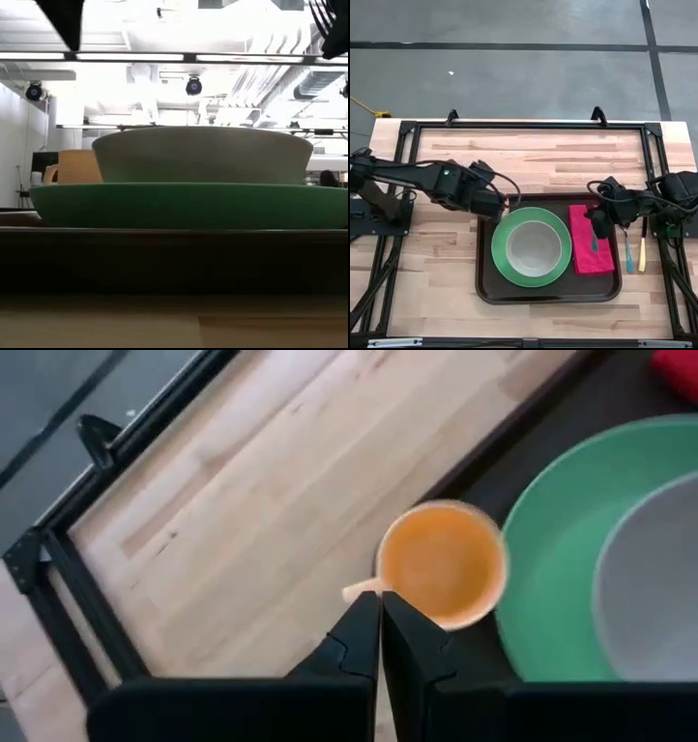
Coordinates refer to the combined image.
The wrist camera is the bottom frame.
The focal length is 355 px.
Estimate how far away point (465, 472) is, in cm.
31.6
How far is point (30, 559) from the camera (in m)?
0.416
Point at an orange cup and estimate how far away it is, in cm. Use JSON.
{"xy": [443, 563], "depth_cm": 25.9}
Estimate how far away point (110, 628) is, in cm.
39.5
